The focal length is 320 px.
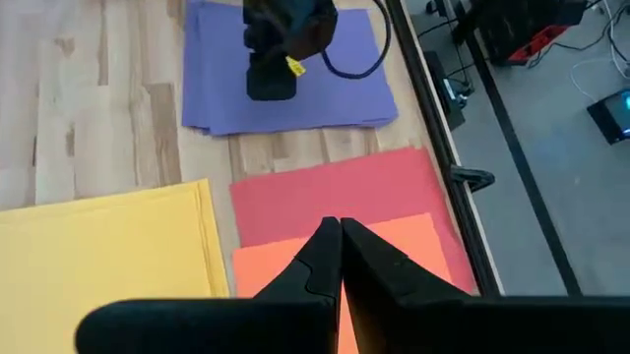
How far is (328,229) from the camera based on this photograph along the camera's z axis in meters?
0.094

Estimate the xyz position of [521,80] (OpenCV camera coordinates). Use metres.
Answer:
(1.135, -0.536, 1.732)

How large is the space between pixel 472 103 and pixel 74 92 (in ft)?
5.350

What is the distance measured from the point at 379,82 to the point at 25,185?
54.4cm

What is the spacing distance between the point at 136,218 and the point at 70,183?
99 mm

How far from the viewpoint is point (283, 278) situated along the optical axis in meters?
0.064

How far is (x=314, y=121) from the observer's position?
1.707 ft

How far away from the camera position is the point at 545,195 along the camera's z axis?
60.32 inches

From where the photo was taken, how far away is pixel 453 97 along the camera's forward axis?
0.870 metres

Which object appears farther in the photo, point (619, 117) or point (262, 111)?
point (619, 117)

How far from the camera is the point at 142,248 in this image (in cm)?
40.8

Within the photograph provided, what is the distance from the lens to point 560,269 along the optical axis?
1.426 metres

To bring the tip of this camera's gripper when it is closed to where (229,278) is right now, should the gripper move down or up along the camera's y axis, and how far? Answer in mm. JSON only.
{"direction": "down", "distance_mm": 114}

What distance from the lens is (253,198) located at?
462 mm

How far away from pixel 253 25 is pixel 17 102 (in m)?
0.343

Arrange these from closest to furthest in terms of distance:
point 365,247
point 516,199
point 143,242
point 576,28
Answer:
point 365,247
point 143,242
point 516,199
point 576,28

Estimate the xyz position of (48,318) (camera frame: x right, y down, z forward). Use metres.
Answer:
(-0.306, 0.162, 0.367)

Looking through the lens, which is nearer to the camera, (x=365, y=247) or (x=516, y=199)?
(x=365, y=247)

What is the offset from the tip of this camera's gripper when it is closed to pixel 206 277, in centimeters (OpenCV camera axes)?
(-14.9, 11.0, 30.5)

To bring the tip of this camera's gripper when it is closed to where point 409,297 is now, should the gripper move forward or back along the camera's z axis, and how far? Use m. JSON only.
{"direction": "back", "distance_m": 0.052}

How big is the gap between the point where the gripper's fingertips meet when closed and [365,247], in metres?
0.029

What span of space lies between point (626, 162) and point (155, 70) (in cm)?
227.2

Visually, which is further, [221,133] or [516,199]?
[516,199]

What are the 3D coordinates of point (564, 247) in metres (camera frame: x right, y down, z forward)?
(1.161, 0.319, 1.464)

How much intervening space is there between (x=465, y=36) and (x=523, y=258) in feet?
3.435

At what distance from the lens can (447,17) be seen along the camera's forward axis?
1625mm

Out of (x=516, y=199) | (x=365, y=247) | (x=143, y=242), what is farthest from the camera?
(x=516, y=199)
